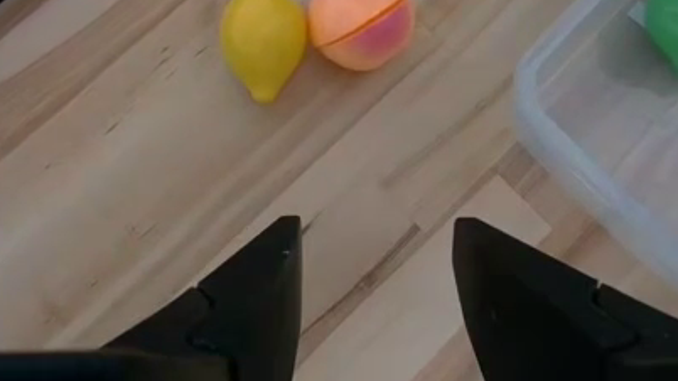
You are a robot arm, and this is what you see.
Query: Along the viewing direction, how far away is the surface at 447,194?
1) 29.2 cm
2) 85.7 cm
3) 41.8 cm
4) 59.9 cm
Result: 1
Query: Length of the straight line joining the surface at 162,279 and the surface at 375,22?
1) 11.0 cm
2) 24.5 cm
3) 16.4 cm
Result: 3
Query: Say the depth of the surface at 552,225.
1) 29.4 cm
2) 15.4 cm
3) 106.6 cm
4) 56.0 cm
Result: 1
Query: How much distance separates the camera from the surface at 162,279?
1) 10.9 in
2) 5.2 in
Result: 1
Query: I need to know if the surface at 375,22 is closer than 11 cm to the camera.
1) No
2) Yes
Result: 1
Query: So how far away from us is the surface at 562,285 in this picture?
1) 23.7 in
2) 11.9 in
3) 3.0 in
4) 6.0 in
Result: 3
